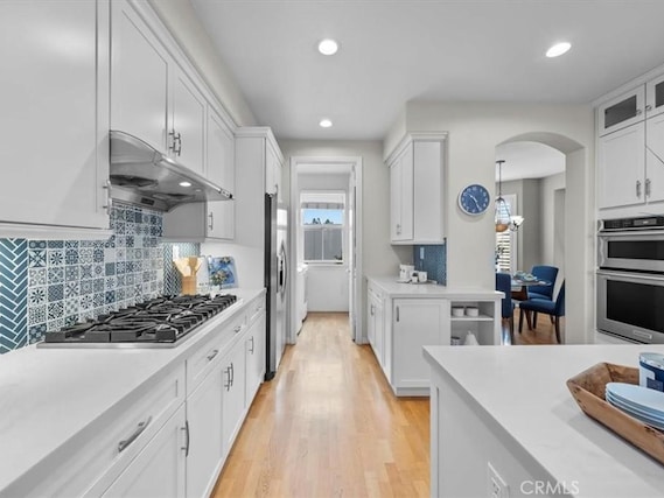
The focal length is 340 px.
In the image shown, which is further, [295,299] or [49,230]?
[295,299]

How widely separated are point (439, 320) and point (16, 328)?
2740mm

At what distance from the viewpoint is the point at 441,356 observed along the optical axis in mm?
1269

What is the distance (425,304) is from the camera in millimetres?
2993

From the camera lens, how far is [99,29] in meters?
1.23

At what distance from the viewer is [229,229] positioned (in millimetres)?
3006

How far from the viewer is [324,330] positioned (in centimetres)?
523

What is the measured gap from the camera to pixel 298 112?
3665mm

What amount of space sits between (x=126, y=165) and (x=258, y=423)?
1970 mm

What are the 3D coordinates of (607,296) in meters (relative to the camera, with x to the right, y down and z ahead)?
(2.50, 0.43, 3.17)

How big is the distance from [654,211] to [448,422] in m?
2.94

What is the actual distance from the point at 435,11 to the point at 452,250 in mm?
2005

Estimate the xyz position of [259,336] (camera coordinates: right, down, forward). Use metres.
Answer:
(-0.63, 0.76, 3.00)

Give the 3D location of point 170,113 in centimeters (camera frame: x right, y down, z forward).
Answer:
(-88, -74, 186)

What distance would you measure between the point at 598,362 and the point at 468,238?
229 centimetres

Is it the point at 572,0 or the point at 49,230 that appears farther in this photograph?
the point at 572,0

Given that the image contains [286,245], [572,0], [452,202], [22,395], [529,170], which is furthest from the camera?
[529,170]

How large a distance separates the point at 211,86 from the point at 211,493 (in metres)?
2.52

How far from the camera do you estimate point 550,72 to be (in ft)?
9.51

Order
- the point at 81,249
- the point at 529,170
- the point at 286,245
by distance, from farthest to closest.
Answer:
the point at 529,170, the point at 286,245, the point at 81,249

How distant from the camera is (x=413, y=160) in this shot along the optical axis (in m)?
3.43

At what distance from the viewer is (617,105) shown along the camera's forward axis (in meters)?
3.20

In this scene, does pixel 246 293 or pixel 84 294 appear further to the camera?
pixel 246 293
